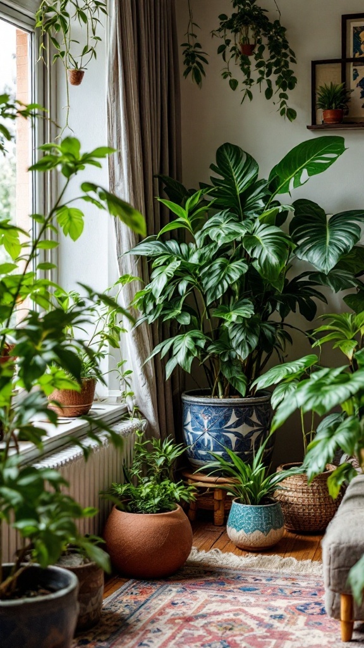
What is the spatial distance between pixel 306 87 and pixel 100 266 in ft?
4.75

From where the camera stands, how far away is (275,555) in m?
2.88

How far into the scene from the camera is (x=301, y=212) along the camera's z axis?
11.1ft

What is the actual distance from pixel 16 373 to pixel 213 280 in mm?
880

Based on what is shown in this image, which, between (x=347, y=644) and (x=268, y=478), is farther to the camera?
(x=268, y=478)

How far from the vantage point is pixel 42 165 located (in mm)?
1616

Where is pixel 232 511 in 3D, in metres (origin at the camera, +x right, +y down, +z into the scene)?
(0.21, 0.76, 2.95)

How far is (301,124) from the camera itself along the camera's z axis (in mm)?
3678

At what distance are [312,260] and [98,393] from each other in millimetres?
1104

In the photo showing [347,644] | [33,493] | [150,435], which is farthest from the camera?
[150,435]

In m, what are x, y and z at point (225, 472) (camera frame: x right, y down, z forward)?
(0.19, 0.66, 3.20)

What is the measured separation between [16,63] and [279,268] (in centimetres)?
132

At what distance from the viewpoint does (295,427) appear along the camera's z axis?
3.71 meters

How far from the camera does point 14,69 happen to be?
9.35 feet

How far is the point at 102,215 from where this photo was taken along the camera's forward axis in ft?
10.4

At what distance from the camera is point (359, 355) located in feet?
7.69

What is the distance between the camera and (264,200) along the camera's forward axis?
348 cm

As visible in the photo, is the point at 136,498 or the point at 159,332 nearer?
the point at 136,498

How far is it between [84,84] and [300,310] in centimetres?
139

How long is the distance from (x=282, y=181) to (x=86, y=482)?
1.58 metres

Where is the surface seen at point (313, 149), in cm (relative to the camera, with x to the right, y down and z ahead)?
(58, -77, 320)

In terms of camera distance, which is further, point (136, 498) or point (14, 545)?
point (136, 498)

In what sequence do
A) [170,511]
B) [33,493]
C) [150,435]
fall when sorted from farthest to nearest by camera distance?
[150,435]
[170,511]
[33,493]
